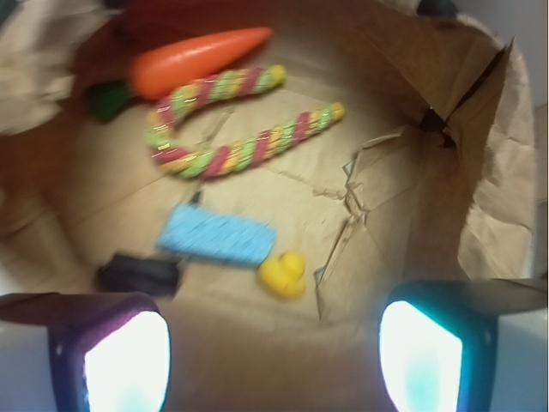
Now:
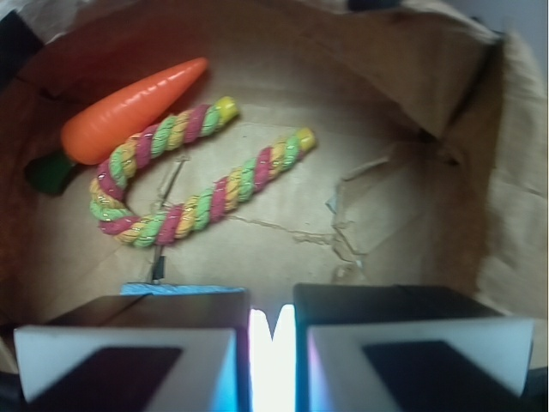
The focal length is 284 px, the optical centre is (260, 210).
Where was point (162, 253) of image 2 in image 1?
[200, 188]
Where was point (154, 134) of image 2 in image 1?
[217, 81]
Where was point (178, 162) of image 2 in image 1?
[225, 113]
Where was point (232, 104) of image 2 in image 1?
[283, 71]
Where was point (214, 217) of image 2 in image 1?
[253, 162]
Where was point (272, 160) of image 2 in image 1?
[309, 122]
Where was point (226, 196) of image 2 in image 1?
[268, 146]
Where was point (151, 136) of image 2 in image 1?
[213, 82]
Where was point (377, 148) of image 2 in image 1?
[386, 130]
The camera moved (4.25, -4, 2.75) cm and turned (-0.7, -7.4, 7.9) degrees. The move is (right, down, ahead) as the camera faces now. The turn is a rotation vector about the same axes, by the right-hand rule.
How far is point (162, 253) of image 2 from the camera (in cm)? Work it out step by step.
In image 1: (200, 188)
Lens distortion: small
Corrected for the turn = (200, 188) rotated by (0.7, 7.4, -7.9) degrees = (235, 191)
Disparity in x = 235 - 162 = 73 px
Pixels from centre = 235 - 260 = -25 px
Depth = (focal length × move right - pixels from centre × move ahead) / disparity = (284 × 4.25 - (-25) × 2.75) / 73 = (1207 - (-68.75)) / 73 = 1275.75 / 73 = 17.5 cm
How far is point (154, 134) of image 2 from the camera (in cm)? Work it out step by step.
In image 1: (217, 81)
Lens distortion: small
Corrected for the turn = (217, 81) rotated by (0.7, 7.4, -7.9) degrees = (236, 83)
Disparity in x = 236 - 154 = 82 px
Pixels from centre = 236 - 260 = -24 px
Depth = (focal length × move right - pixels from centre × move ahead) / disparity = (284 × 4.25 - (-24) × 2.75) / 82 = (1207 - (-66)) / 82 = 1273 / 82 = 15.5 cm
